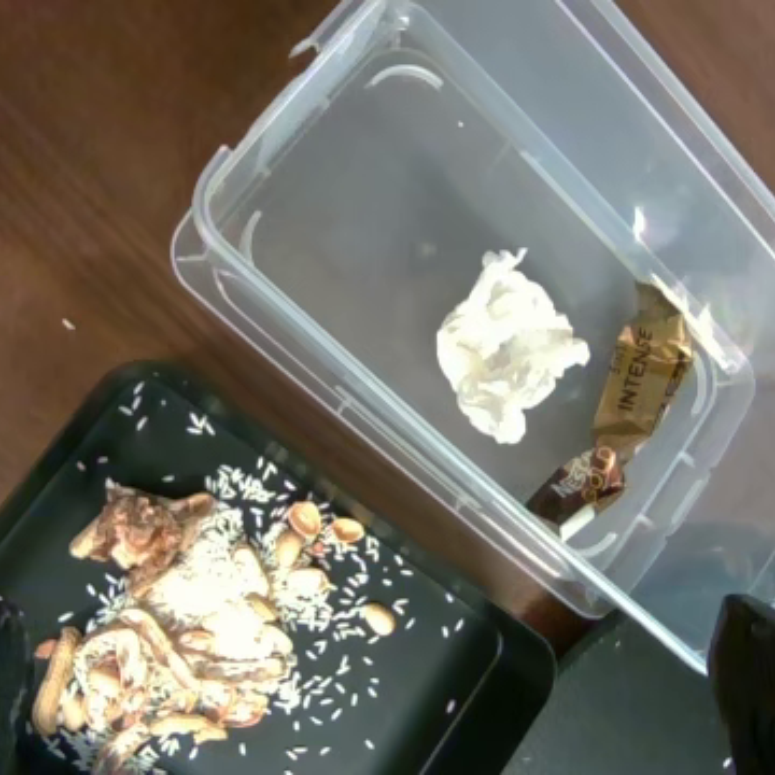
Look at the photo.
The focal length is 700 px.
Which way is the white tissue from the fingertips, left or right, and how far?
Right 6.7 centimeters.
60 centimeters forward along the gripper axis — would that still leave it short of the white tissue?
No.
